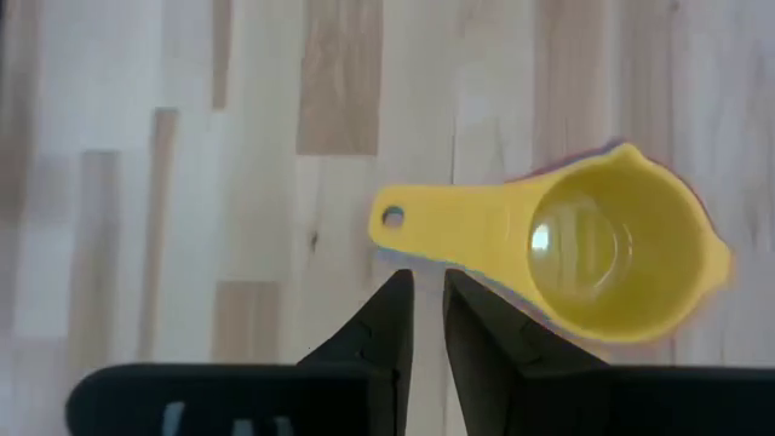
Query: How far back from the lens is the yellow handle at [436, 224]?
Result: 18.4 centimetres
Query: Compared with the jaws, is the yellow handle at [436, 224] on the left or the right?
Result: right
